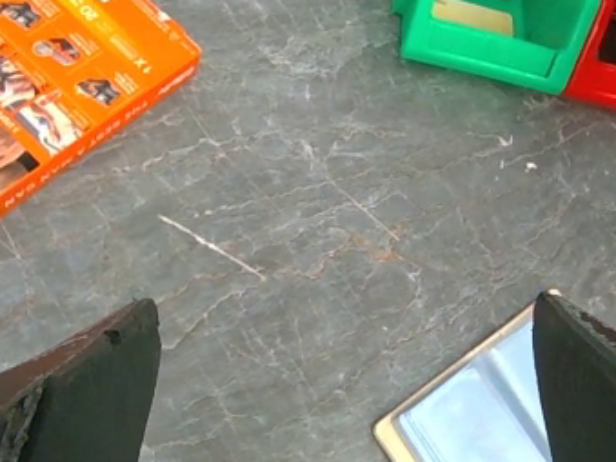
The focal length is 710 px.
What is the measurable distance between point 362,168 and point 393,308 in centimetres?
9.2

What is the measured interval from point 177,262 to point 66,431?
29.5cm

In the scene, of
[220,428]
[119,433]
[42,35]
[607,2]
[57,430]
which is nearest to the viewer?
[57,430]

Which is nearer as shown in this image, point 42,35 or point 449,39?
point 42,35

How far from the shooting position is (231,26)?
0.464m

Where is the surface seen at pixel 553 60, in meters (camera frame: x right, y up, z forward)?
(0.166, 0.115, 0.470)

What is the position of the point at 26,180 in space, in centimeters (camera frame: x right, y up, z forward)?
(-14.2, 2.5, 36.8)

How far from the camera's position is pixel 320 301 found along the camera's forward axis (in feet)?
1.347

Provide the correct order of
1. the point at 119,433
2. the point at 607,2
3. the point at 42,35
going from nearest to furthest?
the point at 119,433 < the point at 42,35 < the point at 607,2

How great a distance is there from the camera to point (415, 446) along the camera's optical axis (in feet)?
1.262

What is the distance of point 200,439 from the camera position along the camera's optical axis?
1.202ft

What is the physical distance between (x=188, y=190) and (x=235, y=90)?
2.99 inches

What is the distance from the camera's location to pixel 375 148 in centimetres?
45.9

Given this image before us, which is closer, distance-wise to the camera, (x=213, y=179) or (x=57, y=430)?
(x=57, y=430)

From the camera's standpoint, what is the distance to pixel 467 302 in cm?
43.6

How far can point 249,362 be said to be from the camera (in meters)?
0.387

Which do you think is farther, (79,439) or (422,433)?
(422,433)

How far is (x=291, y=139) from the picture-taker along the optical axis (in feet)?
1.459

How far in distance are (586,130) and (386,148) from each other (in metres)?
0.166

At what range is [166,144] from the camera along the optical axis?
0.420 meters

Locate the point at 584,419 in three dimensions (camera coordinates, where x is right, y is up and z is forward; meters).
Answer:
(0.046, -0.031, 0.116)

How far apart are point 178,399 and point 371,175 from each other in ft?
0.591

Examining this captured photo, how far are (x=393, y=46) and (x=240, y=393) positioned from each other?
10.29 inches
